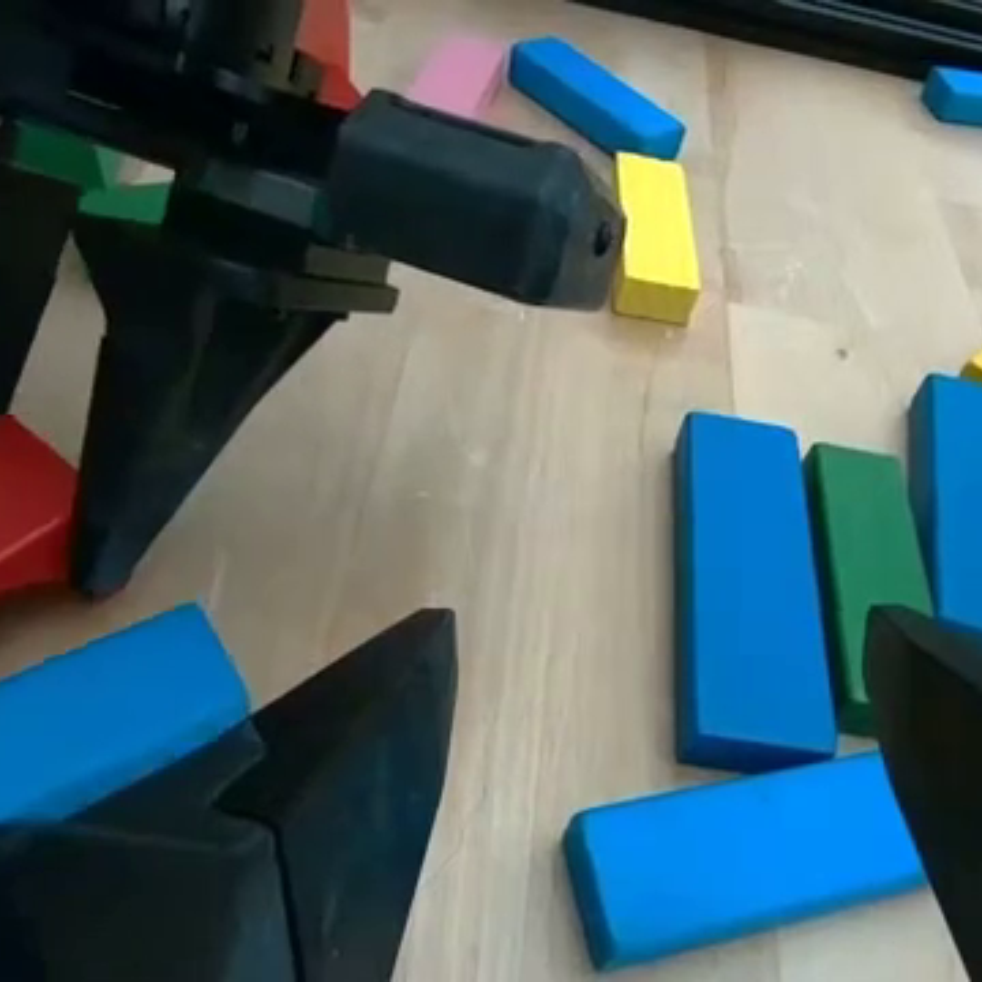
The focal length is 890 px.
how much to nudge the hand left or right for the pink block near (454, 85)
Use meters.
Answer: Left 0.054 m.
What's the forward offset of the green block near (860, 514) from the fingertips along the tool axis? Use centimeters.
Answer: 10.6 cm.
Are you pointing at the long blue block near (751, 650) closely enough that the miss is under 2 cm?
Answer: No.
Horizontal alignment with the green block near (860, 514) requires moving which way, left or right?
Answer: Right.
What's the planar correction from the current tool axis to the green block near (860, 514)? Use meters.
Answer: Right 0.060 m, down 0.025 m.
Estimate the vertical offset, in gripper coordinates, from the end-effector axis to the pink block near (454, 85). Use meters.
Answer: Up 0.082 m.
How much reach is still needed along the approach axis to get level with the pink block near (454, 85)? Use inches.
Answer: 9.8 in.
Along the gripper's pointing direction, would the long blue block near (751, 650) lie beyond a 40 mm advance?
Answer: Yes.
